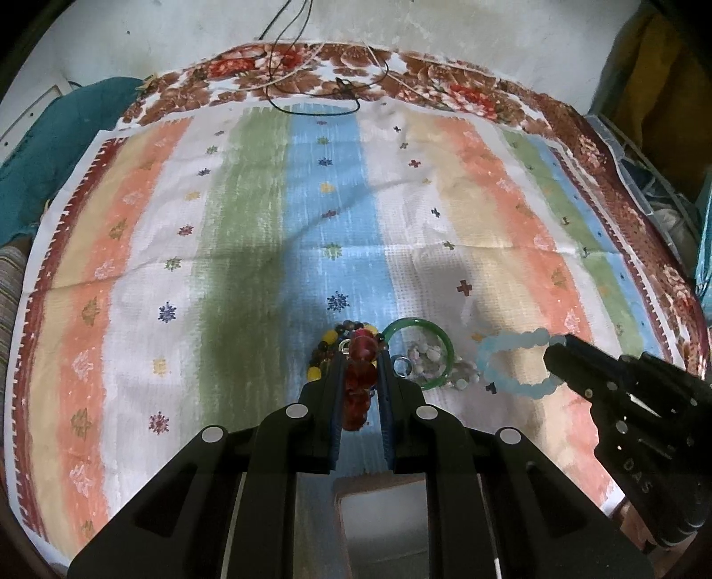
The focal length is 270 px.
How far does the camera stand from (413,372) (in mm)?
249

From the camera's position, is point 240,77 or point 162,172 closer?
point 162,172

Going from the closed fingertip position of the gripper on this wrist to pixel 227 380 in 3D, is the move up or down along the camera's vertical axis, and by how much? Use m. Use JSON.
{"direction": "down", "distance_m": 0.043}

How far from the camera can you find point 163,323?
9.03 inches

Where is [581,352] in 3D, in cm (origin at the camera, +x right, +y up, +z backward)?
(12.4, -3.3, -11.5)

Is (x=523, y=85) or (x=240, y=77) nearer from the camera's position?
(x=240, y=77)

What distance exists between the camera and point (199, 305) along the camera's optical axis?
24.6 cm

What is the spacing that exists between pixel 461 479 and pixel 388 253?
274mm

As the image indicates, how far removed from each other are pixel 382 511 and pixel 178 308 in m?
0.271

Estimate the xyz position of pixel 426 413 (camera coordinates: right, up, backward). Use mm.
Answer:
(20, -35, -74)

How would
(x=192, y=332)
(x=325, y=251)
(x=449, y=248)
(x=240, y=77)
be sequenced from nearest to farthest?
1. (x=192, y=332)
2. (x=325, y=251)
3. (x=449, y=248)
4. (x=240, y=77)

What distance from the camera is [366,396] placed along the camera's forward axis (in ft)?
0.374

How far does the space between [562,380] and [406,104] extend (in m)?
0.629

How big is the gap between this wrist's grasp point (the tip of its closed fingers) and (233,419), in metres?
0.150

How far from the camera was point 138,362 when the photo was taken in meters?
0.203

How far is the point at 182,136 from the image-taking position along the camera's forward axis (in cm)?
37.7

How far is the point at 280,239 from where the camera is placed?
0.983 ft

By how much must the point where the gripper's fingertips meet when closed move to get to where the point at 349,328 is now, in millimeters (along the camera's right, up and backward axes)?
(-10, 1, -132)

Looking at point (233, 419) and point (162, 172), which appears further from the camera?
point (162, 172)

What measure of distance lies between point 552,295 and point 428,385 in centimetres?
24.0

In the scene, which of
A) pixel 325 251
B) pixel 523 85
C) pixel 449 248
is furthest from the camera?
pixel 523 85

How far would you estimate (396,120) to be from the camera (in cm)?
46.3

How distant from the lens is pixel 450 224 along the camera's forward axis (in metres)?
0.343

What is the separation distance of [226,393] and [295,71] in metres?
0.734

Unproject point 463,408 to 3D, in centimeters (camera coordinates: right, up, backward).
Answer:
(10.0, -11.1, -23.6)

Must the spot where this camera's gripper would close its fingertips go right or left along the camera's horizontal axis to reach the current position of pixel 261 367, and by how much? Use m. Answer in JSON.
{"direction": "left", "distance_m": 0.089}

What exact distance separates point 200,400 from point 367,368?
18.3 centimetres
